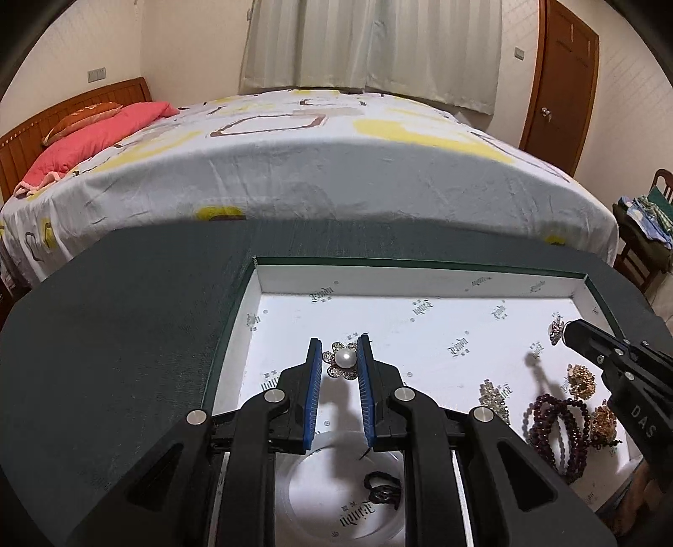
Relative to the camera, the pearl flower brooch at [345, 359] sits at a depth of 0.121 m.
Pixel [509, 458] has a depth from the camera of 0.047 m.
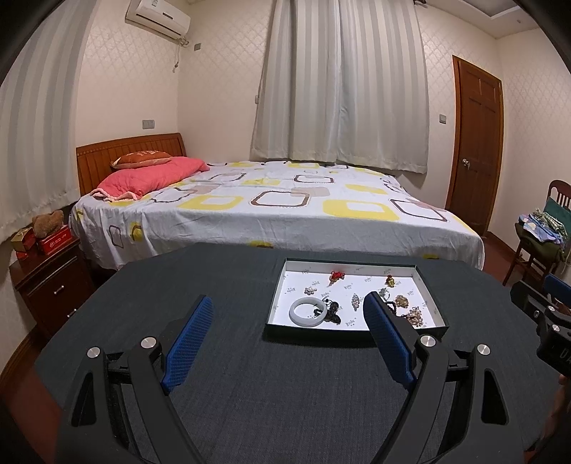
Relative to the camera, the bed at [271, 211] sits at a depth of 0.729 m.
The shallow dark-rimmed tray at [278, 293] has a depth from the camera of 0.436 m.
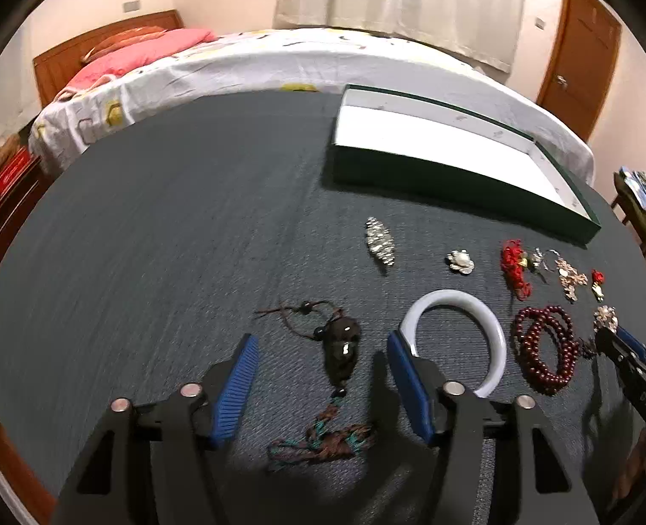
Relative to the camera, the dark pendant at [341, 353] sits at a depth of 0.114 m.
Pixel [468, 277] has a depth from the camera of 0.160 m.
